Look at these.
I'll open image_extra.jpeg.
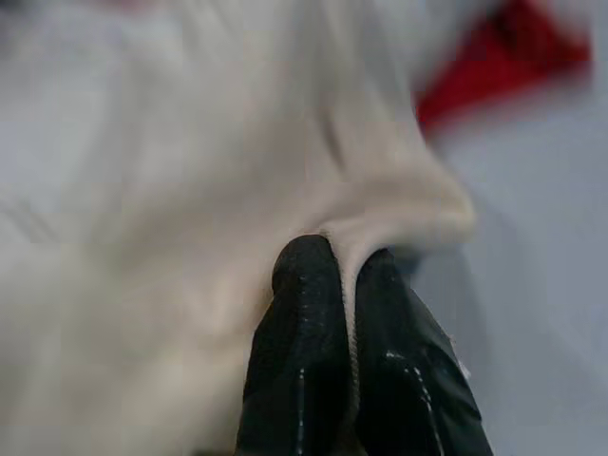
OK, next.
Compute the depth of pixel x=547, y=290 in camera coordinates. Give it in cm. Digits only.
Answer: 14.9
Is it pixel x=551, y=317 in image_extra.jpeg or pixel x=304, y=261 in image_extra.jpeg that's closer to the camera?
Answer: pixel x=304, y=261 in image_extra.jpeg
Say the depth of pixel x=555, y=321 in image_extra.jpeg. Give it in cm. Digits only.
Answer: 14.2
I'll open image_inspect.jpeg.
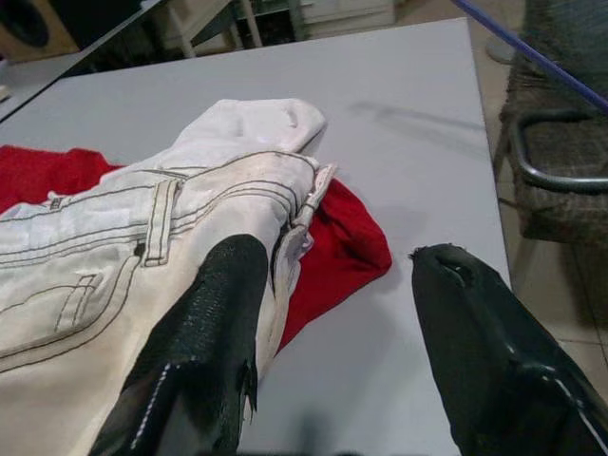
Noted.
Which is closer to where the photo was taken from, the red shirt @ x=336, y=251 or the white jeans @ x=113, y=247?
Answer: white jeans
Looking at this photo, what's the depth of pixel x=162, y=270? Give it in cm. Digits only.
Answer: 20.8
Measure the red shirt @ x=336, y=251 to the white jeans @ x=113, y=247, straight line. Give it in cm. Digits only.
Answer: 14.0
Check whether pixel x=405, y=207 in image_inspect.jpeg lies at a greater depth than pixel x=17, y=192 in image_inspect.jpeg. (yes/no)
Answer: no
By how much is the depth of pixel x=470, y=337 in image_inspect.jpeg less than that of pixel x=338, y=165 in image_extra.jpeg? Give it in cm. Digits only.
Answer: 4.5
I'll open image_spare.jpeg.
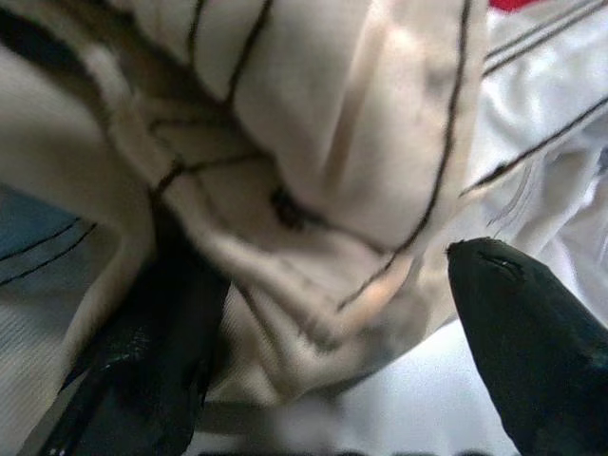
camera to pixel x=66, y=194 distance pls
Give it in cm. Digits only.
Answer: 6.2
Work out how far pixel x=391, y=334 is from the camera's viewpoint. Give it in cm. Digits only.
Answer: 11.4
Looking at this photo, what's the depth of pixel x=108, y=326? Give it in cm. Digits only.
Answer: 6.3
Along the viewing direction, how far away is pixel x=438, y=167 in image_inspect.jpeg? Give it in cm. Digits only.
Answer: 31.7
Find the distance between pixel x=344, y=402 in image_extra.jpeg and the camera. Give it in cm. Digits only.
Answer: 6.1
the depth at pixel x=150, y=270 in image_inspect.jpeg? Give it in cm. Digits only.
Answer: 21.0
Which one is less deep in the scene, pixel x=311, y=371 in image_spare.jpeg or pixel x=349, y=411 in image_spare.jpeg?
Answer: pixel x=311, y=371 in image_spare.jpeg
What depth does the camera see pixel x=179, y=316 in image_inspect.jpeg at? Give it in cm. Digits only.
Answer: 6.5
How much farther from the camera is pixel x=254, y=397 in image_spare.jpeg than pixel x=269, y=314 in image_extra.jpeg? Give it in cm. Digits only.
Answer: 2.7
